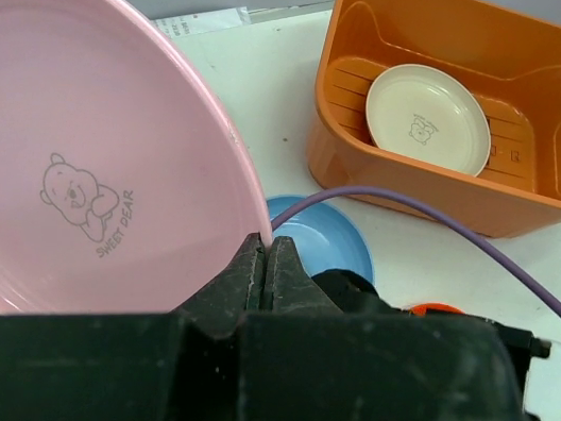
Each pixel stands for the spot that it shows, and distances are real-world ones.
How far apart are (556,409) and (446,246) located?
0.36m

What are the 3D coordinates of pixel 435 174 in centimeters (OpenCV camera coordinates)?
(16.1, -3.7, 42.9)

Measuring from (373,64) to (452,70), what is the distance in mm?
120

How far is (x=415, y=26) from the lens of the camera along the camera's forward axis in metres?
0.57

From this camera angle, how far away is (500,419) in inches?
1.15

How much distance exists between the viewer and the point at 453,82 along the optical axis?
0.62 m

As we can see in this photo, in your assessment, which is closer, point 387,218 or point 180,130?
point 180,130

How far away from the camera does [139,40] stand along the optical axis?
133mm

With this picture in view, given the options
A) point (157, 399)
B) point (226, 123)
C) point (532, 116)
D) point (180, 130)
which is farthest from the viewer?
point (532, 116)

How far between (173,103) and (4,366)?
0.408ft

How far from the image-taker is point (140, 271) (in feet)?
0.58

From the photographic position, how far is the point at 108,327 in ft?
0.11

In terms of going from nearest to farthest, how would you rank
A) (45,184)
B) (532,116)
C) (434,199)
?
(45,184), (434,199), (532,116)

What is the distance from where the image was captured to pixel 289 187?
0.58 m

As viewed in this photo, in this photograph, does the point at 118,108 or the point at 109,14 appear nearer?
the point at 109,14

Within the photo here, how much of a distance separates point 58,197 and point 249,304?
12.8 cm

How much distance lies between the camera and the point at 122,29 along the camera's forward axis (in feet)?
0.44

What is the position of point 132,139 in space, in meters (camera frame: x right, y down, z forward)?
(-0.056, -0.027, 0.158)

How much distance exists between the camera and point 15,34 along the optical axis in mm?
149

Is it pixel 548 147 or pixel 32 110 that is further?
pixel 548 147

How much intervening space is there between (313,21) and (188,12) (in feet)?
0.68

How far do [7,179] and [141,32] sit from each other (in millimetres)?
101

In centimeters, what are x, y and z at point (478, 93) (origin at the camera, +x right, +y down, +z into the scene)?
(31.6, -18.7, 65.1)
